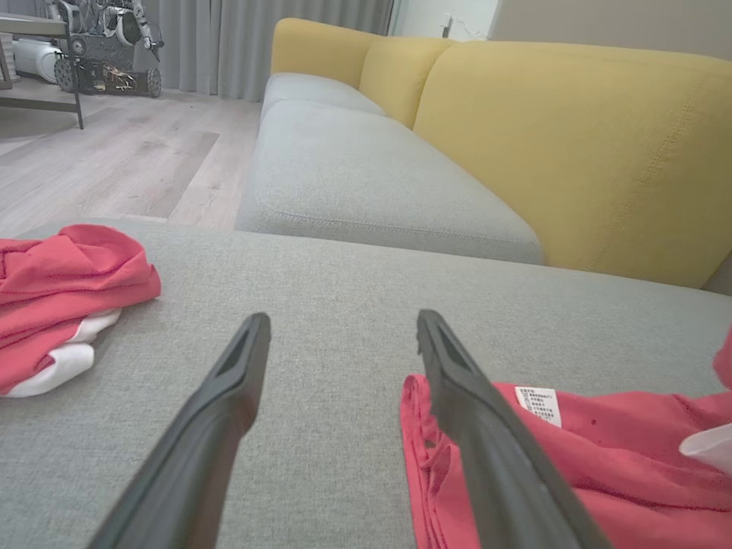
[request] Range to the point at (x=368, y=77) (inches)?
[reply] 94.1
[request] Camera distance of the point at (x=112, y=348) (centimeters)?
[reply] 22.9
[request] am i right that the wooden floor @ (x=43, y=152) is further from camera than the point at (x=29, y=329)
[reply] Yes
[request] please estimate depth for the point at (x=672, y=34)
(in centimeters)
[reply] 89.3
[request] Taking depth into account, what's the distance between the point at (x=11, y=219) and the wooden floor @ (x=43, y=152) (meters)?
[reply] 0.650
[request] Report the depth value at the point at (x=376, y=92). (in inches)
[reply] 85.1
